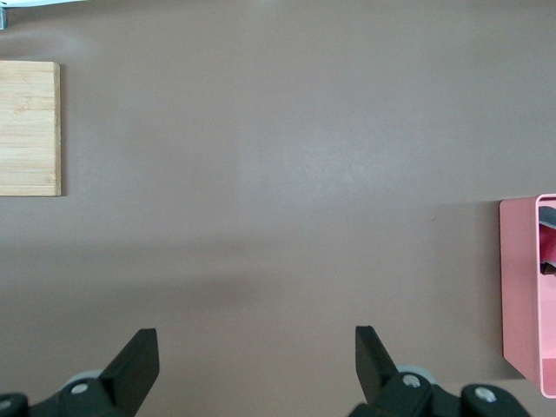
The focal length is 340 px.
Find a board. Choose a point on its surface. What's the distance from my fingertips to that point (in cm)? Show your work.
Where the fingertips would meet: at (257, 332), depth ≈ 16.4 cm
Board: at (29, 84), depth ≈ 59.3 cm
Forward = object depth - fingertip depth = 59.3 - 16.4 = 42.9 cm
Right of the fingertips ≈ -43.5 cm
Down from the fingertips ≈ -28.3 cm
Distance = sqrt(forward^2 + right^2 + down^2) = sqrt(42.9^2 + (-43.5)^2 + (-28.3)^2) = 67.3 cm
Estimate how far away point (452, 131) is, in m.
0.608
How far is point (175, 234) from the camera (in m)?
0.616
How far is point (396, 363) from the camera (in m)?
0.622
